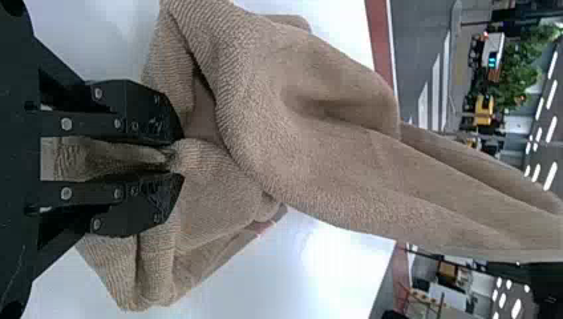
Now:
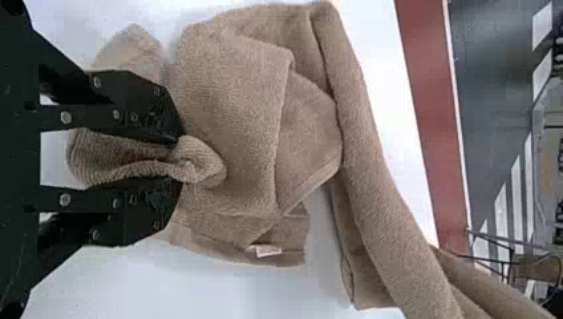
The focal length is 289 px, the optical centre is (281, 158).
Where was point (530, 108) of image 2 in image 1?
[451, 6]
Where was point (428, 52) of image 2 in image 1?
out of view
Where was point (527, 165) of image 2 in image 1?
[445, 64]
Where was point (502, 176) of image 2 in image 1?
[425, 75]
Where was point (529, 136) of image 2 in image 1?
[447, 35]
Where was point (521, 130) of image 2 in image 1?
[441, 30]
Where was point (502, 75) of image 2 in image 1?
out of view
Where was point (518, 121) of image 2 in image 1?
[440, 20]
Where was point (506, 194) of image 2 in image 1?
[427, 92]
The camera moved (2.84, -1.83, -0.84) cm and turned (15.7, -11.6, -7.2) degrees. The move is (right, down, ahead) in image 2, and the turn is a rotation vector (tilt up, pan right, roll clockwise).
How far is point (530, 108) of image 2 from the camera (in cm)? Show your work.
Match in image 1: (451, 6)
Lens distortion: small
Corrected for the turn = (451, 6) rotated by (-15.7, 11.6, 7.2) degrees = (534, 108)
Disparity in x = 534 − 530 = 4 px, too small to triangulate
Estimated depth ≈ 495.0 cm
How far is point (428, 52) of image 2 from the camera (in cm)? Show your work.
Match in image 1: out of view, so can't triangulate
Estimated depth ≈ 232.3 cm
